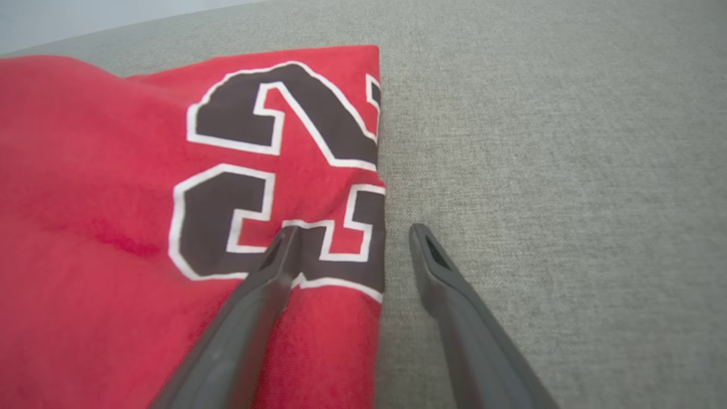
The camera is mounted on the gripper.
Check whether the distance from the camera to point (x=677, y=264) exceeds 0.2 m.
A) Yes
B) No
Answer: B) No
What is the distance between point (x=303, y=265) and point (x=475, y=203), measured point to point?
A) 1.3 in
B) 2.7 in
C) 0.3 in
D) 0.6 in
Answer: B) 2.7 in
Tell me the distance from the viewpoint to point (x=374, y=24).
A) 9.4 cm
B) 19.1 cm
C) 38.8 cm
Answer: B) 19.1 cm
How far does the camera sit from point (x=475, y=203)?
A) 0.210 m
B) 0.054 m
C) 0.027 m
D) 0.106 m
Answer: D) 0.106 m
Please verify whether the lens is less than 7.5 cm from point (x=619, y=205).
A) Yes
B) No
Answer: B) No
